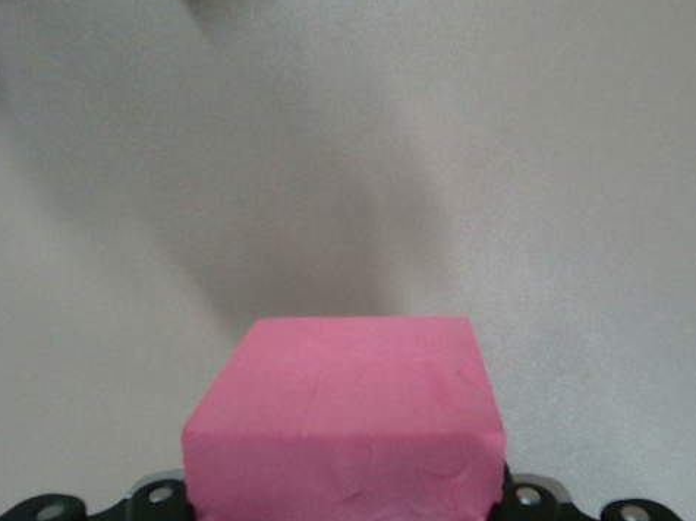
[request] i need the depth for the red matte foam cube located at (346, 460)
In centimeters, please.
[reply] 10.5
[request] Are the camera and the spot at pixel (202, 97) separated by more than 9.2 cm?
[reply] Yep
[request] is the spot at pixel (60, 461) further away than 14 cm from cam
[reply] Yep
